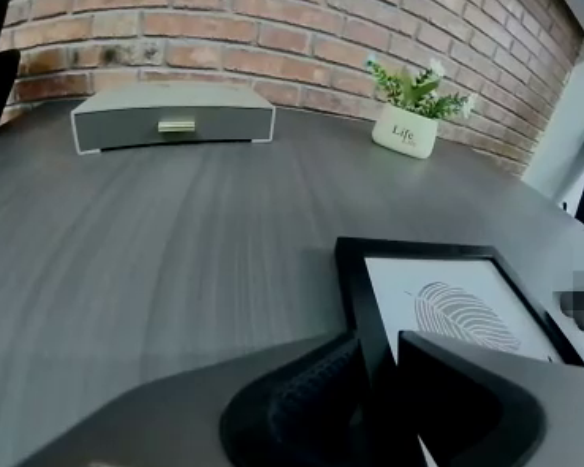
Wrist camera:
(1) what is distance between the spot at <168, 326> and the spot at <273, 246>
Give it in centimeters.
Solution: 7.9
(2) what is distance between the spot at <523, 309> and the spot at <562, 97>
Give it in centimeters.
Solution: 118.6
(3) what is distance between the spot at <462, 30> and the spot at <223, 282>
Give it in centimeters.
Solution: 77.0
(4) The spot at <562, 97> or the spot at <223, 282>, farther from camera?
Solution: spot at <562, 97>
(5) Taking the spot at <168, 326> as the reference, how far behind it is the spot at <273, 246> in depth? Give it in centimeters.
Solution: 5.1
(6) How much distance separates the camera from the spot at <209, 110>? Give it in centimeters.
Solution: 26.8
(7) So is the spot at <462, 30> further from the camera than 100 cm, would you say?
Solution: Nope.
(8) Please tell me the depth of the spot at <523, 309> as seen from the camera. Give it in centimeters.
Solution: 11.5
